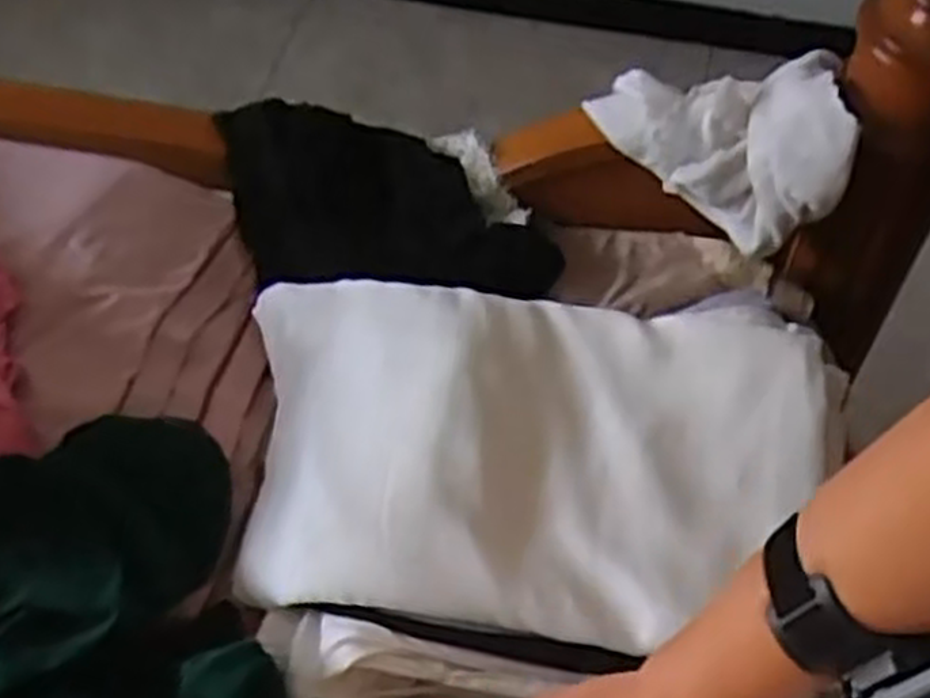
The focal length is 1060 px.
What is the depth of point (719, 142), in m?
0.783
